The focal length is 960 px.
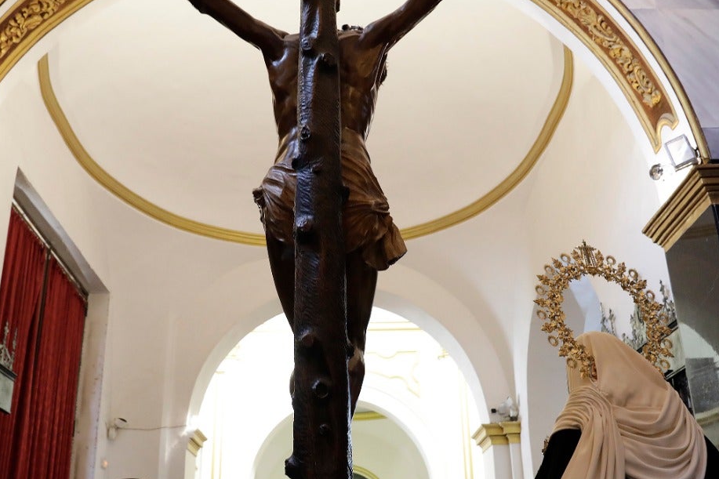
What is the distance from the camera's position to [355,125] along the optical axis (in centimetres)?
246

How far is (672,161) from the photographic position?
17.5ft

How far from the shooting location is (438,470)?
59.3ft

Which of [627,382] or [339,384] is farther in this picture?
[627,382]

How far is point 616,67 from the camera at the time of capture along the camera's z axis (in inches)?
225

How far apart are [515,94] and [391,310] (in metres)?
3.51

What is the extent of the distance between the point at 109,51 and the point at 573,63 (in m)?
4.17

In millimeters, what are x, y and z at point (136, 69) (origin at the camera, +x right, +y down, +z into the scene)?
(-2117, -1612, 8943)

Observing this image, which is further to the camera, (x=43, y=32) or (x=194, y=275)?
(x=194, y=275)

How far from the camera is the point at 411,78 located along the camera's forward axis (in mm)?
9376

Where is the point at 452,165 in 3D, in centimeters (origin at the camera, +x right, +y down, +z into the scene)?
(102, -82, 1058)

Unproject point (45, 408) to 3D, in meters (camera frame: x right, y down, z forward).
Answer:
(-2.93, 1.57, 8.95)

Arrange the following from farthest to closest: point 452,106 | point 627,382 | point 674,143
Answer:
point 452,106 > point 674,143 > point 627,382

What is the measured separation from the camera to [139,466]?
33.5ft

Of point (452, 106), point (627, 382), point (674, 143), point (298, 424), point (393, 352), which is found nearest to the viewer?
point (298, 424)

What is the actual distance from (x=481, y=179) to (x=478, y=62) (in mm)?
2012

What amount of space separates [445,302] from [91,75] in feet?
16.2

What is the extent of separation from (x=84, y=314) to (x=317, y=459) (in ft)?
30.2

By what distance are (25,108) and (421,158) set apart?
431cm

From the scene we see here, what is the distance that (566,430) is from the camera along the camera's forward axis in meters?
2.59

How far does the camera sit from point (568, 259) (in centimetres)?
539

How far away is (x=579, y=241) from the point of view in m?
8.54

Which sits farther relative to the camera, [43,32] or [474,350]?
[474,350]
